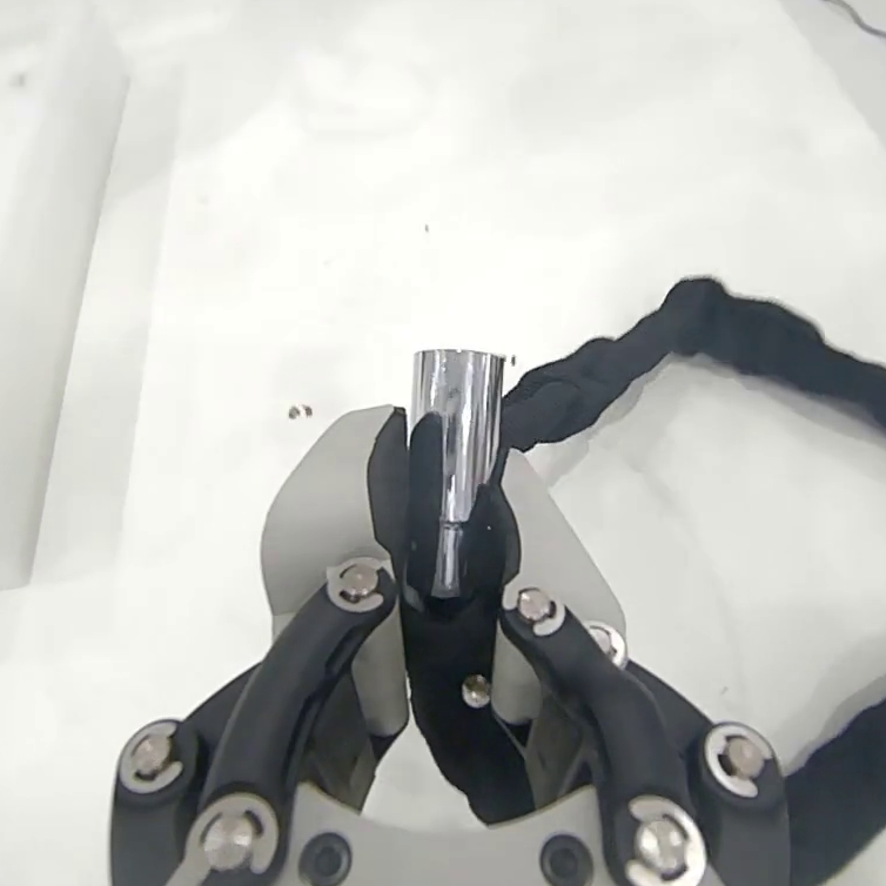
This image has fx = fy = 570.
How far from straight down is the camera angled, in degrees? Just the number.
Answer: 26
